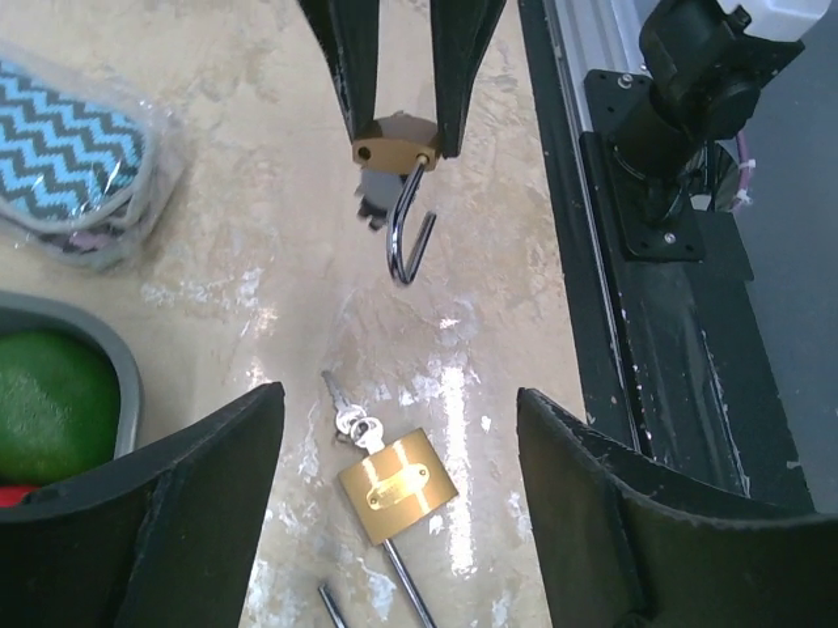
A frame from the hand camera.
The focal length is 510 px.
What is the projected distance from the fingertips to the brass padlock @ (400, 483) along the approach direction, in cm? 4.2
Does reaching the lime @ (59, 386) mean moving the hand left or right? left
tool tip to the zigzag pouch @ (76, 160), distance please
Measure in cm. 26.1
